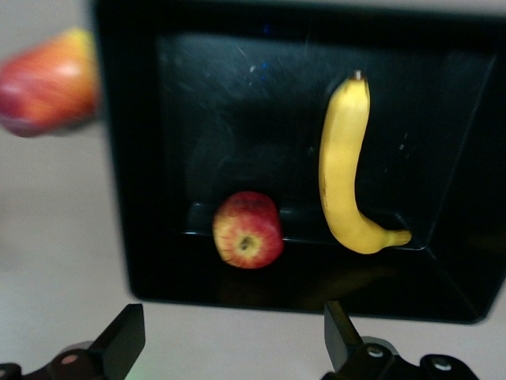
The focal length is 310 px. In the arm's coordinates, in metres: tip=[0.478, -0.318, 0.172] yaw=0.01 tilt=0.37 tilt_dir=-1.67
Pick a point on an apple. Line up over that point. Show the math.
Apple: at (247, 225)
Spot straight below the gripper: (252, 177)
Offset right in the image ≈ -0.002 m
Offset up in the image ≈ -0.022 m
Image right, in the arm's axes = (cos(yaw), sin(yaw)) = (cos(0.01), sin(0.01)) = (1.000, 0.010)
Image up, in the arm's axes = (-sin(yaw), cos(yaw)) = (-0.010, 1.000)
Move = offset right × image right + offset up × image up = -0.002 × (1.000, 0.010) + (-0.022) × (-0.010, 1.000) = (-0.002, -0.022) m
New position = tip + move = (0.478, -0.318) + (-0.002, -0.022) = (0.476, -0.340) m
Length of the move = √((-0.002)² + (-0.022)²) = 0.022 m
Lined up to begin with (within 0.02 m)? 0.022 ≥ 0.02, so no
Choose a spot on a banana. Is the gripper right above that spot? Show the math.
Banana: at (346, 116)
Spot straight below the gripper: (252, 177)
Offset right in the image ≈ 0.085 m
Offset up in the image ≈ 0.070 m
Image right, in the arm's axes = (cos(yaw), sin(yaw)) = (cos(0.01), sin(0.01)) = (1.000, 0.010)
Image up, in the arm's axes = (-sin(yaw), cos(yaw)) = (-0.010, 1.000)
Move = offset right × image right + offset up × image up = 0.085 × (1.000, 0.010) + 0.070 × (-0.010, 1.000) = (0.084, 0.071) m
New position = tip + move = (0.478, -0.318) + (0.084, 0.071) = (0.562, -0.247) m
Length of the move = √(0.084² + 0.071²) = 0.110 m
Lined up (within 0.02 m)? 0.110 ≥ 0.02, so no
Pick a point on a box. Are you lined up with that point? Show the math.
Box: at (218, 87)
Spot straight below the gripper: (252, 177)
Offset right in the image ≈ -0.030 m
Offset up in the image ≈ 0.091 m
Image right, in the arm's axes = (cos(yaw), sin(yaw)) = (cos(0.01), sin(0.01)) = (1.000, 0.010)
Image up, in the arm's axes = (-sin(yaw), cos(yaw)) = (-0.010, 1.000)
Move = offset right × image right + offset up × image up = -0.030 × (1.000, 0.010) + 0.091 × (-0.010, 1.000) = (-0.031, 0.091) m
New position = tip + move = (0.478, -0.318) + (-0.031, 0.091) = (0.447, -0.227) m
Length of the move = √((-0.031)² + 0.091²) = 0.096 m
Lined up (within 0.02 m)? 0.096 ≥ 0.02, so no
